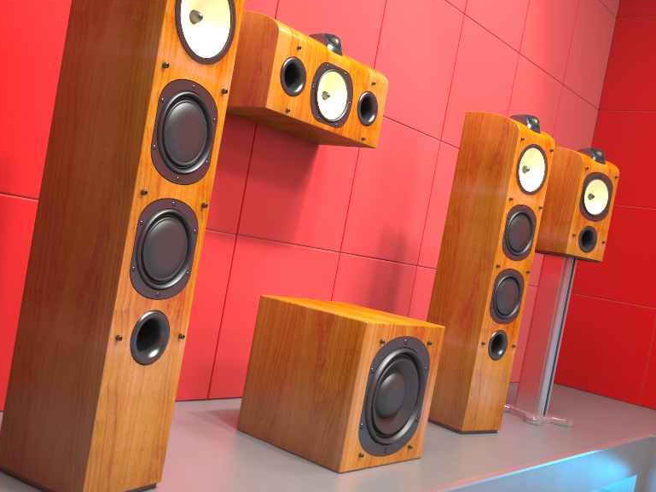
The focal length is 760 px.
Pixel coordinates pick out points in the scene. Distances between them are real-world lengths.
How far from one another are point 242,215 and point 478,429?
1.03 meters

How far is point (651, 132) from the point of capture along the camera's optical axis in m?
3.98

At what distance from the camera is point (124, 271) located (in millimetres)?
1261

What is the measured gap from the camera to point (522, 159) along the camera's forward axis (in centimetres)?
244

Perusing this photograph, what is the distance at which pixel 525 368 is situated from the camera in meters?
2.97

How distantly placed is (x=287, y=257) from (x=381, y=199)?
515 mm

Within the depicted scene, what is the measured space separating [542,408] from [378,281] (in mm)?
800

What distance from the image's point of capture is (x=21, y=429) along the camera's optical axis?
1337mm

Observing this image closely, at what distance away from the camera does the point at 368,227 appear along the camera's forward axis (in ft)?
8.92

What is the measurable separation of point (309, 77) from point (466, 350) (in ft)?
3.31

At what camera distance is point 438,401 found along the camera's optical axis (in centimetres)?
248

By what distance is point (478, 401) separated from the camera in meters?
2.43

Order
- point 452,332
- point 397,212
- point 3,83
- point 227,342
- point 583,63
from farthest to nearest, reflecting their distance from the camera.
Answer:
point 583,63, point 397,212, point 452,332, point 227,342, point 3,83

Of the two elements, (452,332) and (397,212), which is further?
(397,212)

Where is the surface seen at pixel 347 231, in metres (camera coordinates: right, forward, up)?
(0.07, 2.63, 0.05)

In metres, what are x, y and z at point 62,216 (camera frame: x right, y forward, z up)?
(-0.47, 1.33, 0.05)

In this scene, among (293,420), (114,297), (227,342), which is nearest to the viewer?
(114,297)

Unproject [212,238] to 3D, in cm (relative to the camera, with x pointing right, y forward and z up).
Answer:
(-33, 216, 2)

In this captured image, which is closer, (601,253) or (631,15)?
(601,253)

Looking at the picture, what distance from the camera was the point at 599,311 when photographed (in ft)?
13.2

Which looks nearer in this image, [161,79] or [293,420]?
[161,79]

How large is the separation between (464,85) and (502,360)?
1.18 metres

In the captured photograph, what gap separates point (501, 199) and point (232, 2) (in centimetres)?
128
